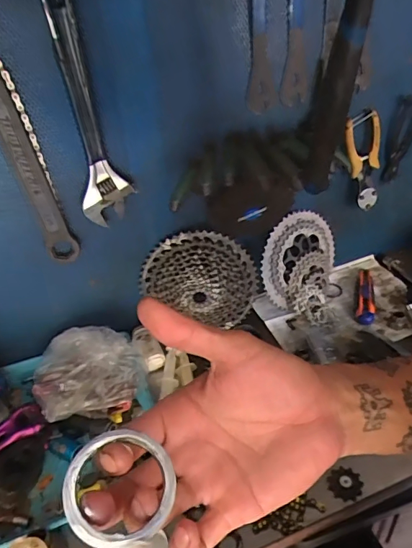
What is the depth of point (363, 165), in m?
0.757
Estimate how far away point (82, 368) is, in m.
0.653
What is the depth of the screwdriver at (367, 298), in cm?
85.2
